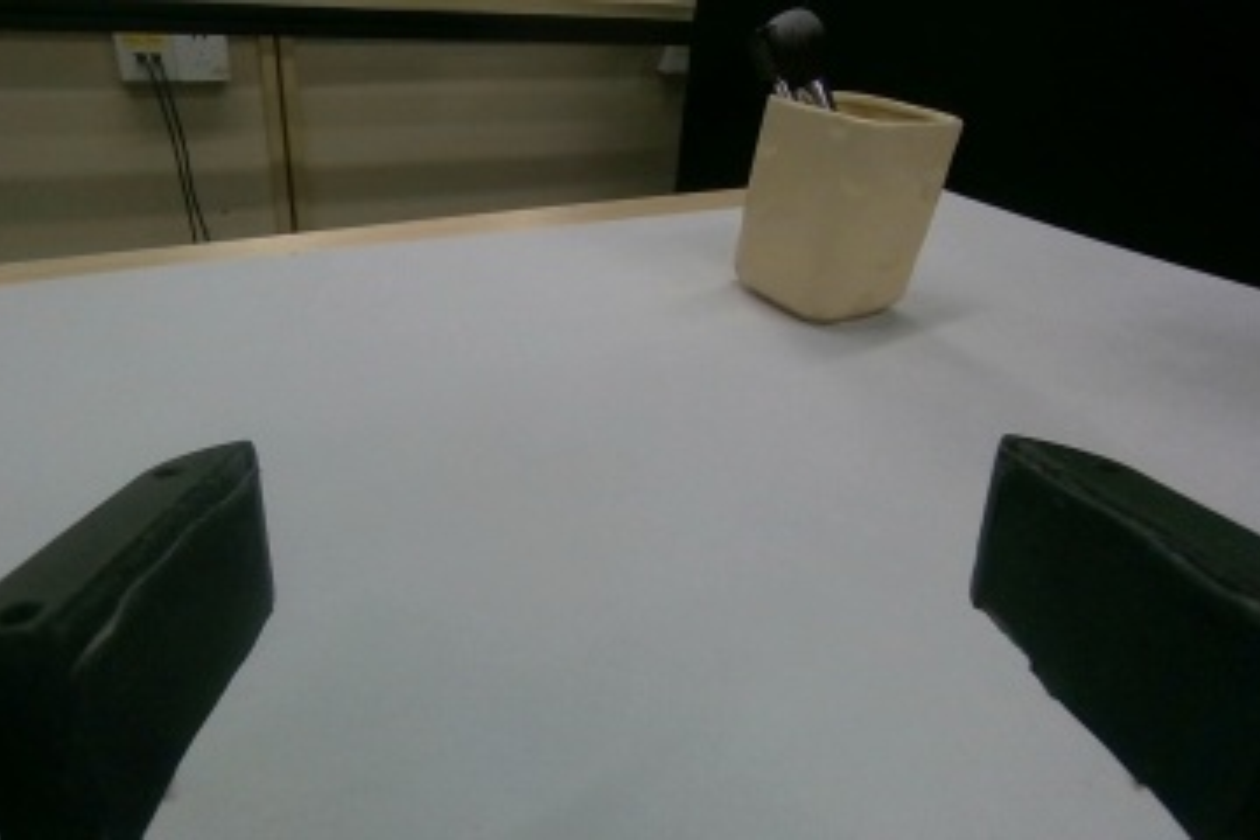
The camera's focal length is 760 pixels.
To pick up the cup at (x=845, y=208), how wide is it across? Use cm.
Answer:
roughly 9.9 centimeters
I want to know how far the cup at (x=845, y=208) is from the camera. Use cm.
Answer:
About 38.2 centimeters from the camera.
